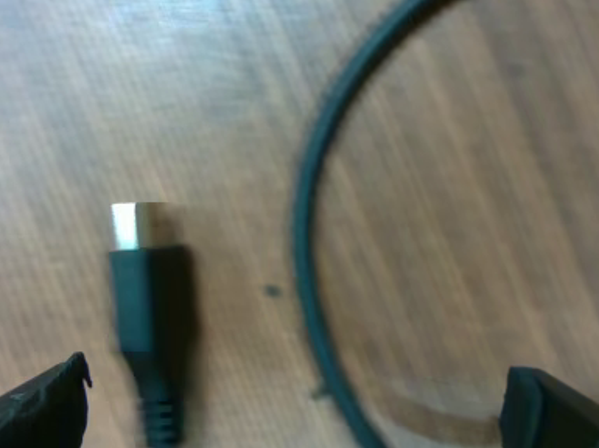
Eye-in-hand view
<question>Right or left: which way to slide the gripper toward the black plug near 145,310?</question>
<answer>Left, as far as I can tell.</answer>
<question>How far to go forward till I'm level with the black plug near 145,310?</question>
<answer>Approx. 13 mm.</answer>
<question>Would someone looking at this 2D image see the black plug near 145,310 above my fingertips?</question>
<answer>Yes.</answer>
